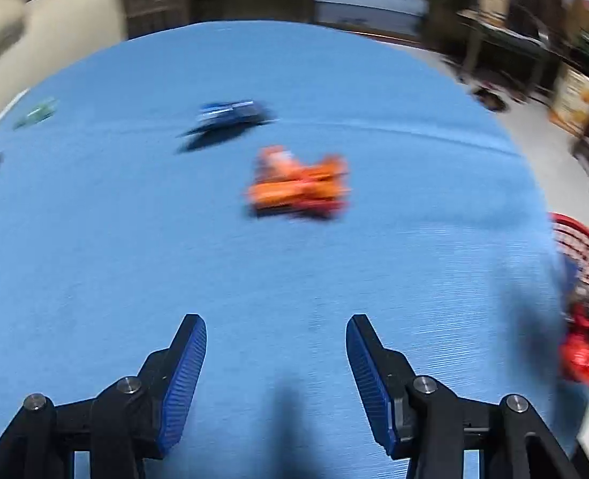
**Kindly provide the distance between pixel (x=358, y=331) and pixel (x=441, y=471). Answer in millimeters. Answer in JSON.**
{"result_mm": 57}

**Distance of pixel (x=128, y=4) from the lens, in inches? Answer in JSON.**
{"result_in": 57.7}

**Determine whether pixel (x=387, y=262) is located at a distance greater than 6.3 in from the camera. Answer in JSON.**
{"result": true}

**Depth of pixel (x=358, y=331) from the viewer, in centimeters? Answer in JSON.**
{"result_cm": 10.3}

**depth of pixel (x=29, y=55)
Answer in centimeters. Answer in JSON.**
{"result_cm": 42.9}

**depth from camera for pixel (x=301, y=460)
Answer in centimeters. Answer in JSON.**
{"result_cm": 15.3}

